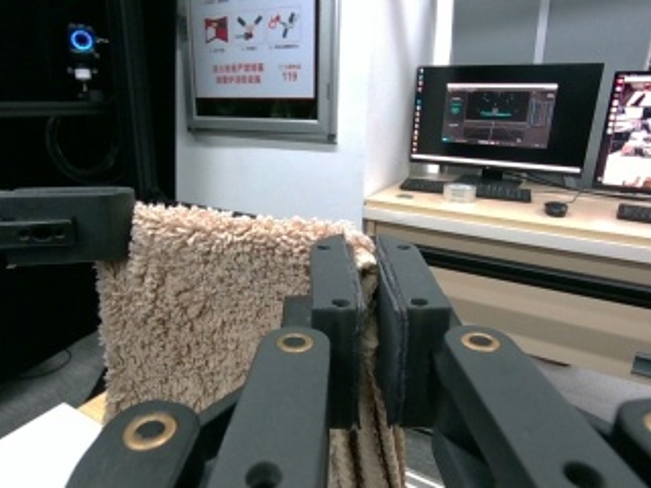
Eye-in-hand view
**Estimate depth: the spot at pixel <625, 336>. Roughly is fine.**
Roughly 1.2 meters

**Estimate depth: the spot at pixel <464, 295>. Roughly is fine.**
Roughly 1.4 meters

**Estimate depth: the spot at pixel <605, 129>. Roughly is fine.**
Roughly 1.4 meters

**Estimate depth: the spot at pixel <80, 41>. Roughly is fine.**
Roughly 1.3 meters

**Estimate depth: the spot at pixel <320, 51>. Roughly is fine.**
Roughly 1.3 meters

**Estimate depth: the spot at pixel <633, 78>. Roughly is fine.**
Roughly 1.3 meters

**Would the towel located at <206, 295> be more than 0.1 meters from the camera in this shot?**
Yes

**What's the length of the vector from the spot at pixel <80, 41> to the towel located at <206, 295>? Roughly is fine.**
Roughly 1.5 meters

